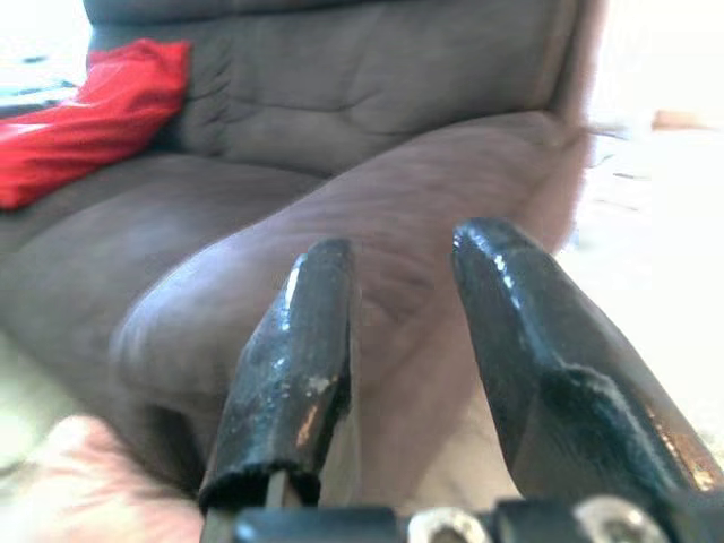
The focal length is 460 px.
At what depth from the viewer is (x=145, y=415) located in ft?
1.550

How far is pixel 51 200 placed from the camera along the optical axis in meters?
0.853

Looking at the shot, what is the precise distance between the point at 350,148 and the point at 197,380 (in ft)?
1.962

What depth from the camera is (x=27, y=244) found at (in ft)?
2.597

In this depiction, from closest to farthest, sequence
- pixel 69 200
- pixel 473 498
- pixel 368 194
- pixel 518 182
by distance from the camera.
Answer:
pixel 368 194 < pixel 518 182 < pixel 473 498 < pixel 69 200

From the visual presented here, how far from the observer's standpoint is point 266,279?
335mm

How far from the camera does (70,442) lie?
1.703ft

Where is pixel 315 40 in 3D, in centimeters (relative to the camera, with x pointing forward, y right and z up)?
(84.8, -9.7, 41.1)

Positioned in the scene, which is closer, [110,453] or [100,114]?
[110,453]

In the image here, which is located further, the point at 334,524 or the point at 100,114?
the point at 100,114

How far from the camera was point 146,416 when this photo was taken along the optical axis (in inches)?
18.61

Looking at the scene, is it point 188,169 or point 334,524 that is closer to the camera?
point 334,524

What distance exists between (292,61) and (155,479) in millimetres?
737

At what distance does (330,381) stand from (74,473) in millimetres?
588

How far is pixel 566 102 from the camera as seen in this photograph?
75.8 centimetres

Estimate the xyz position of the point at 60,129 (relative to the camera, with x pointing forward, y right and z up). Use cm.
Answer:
(90.0, -61.3, 26.1)

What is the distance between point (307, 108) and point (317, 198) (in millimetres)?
449

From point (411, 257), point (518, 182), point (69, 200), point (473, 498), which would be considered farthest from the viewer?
point (69, 200)

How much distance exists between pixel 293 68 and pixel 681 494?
3.049ft

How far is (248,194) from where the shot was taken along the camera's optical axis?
31.07 inches

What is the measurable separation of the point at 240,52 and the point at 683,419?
3.484 feet

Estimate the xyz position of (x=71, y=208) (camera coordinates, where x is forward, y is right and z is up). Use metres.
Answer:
(0.844, -0.554, 0.097)

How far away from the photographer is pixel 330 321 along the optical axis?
2.51 inches
